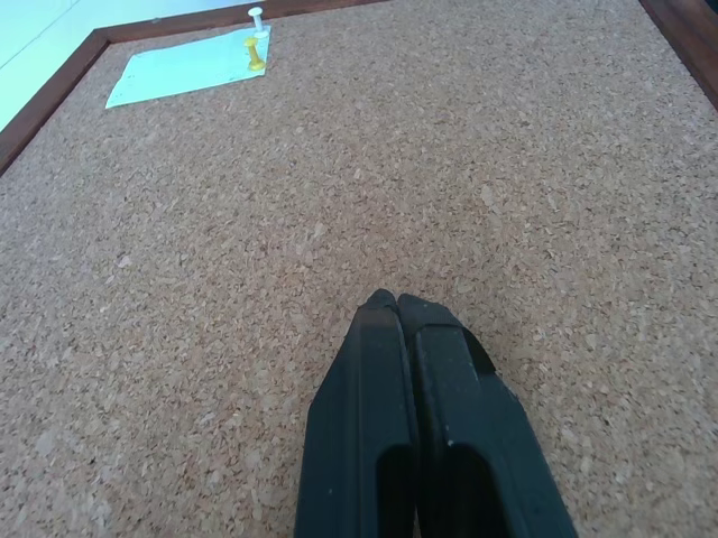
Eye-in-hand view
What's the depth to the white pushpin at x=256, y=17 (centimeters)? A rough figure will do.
approximately 22 centimetres
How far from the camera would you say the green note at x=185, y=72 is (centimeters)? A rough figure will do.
approximately 21 centimetres
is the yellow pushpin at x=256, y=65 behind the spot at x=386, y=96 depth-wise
yes
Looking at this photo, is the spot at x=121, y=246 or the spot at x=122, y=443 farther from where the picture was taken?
the spot at x=121, y=246
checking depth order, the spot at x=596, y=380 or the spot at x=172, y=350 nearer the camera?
the spot at x=596, y=380
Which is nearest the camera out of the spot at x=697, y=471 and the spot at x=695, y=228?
the spot at x=697, y=471
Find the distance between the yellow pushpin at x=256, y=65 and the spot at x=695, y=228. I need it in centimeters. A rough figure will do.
approximately 18 centimetres
